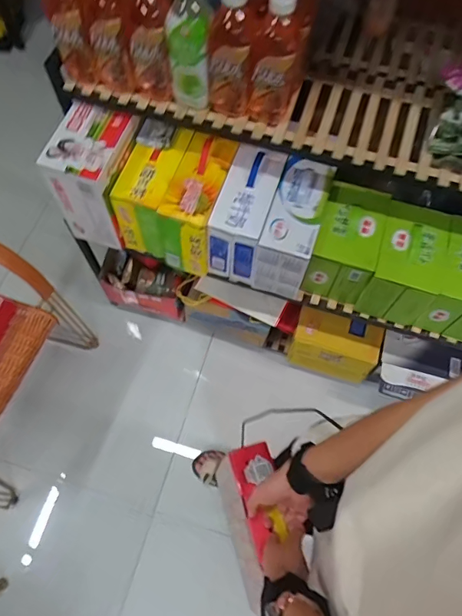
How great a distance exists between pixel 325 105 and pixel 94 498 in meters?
1.362

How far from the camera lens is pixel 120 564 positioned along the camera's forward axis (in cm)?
141.4

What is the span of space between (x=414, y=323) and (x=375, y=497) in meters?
0.757

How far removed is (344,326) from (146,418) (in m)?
0.850

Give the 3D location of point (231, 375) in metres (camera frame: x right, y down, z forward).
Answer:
(0.001, 0.234, 1.484)

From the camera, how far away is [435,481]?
0.282 metres

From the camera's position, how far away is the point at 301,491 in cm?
54.3

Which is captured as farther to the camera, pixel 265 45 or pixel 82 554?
pixel 82 554

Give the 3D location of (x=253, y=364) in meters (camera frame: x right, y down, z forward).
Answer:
(0.077, 0.192, 1.468)

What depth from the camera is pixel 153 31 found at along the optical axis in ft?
2.480

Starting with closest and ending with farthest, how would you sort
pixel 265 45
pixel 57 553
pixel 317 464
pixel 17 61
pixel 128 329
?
pixel 317 464, pixel 265 45, pixel 57 553, pixel 128 329, pixel 17 61

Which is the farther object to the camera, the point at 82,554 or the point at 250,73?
the point at 82,554

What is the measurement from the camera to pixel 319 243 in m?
0.926

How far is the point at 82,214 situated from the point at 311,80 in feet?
1.888

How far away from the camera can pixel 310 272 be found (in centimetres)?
99.6

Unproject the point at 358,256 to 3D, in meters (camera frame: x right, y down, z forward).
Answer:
(0.275, -0.111, 0.928)

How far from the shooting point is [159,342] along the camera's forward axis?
5.556 feet

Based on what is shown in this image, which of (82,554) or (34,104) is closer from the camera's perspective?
(82,554)

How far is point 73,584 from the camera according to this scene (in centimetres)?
132.5

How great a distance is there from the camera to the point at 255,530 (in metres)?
0.672

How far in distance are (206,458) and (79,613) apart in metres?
0.607

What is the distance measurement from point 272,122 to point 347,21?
13.57 inches

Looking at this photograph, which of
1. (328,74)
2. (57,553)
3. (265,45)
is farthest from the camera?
(57,553)
